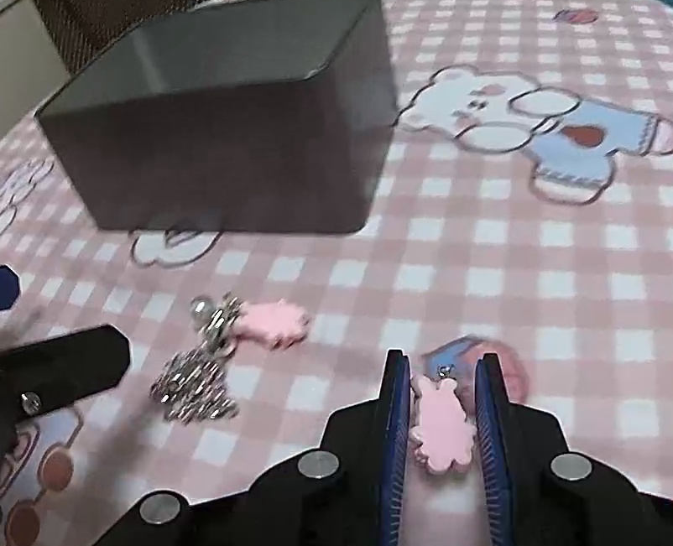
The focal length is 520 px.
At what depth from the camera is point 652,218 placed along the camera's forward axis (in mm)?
166

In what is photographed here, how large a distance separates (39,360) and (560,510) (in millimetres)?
120

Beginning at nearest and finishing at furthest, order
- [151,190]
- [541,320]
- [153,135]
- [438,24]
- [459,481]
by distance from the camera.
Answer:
[459,481]
[541,320]
[153,135]
[151,190]
[438,24]

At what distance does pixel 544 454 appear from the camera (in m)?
0.078

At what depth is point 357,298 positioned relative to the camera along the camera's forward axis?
0.578 ft

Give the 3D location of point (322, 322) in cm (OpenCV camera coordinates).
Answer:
(-0.5, 1.6, 17.3)

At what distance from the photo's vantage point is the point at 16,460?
0.526 feet

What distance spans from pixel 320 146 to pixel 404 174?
5.8cm

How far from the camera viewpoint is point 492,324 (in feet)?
0.511

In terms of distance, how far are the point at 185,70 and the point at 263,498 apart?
15.9 cm

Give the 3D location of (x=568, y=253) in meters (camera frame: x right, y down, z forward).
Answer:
(0.080, -0.006, 0.166)

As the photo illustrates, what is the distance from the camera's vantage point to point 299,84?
152 millimetres

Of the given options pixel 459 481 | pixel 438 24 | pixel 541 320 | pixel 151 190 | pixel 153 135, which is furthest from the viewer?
pixel 438 24

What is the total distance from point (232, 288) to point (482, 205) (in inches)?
3.95

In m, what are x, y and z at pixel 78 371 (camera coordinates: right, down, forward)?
(-0.070, 0.027, 0.124)

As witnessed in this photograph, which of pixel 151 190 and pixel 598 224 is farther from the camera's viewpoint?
pixel 151 190

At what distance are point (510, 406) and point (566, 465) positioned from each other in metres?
0.022

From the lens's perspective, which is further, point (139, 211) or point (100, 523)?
point (139, 211)

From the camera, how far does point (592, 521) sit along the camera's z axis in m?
0.058

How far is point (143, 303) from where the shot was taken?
0.199 metres

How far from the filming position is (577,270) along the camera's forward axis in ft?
0.527

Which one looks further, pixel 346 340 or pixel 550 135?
pixel 550 135

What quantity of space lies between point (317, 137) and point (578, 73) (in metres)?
0.167
